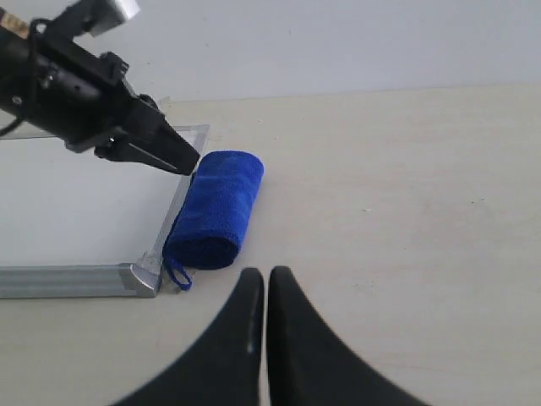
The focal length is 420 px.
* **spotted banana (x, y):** not in view
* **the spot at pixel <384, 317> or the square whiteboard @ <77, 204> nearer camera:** spot at pixel <384, 317>
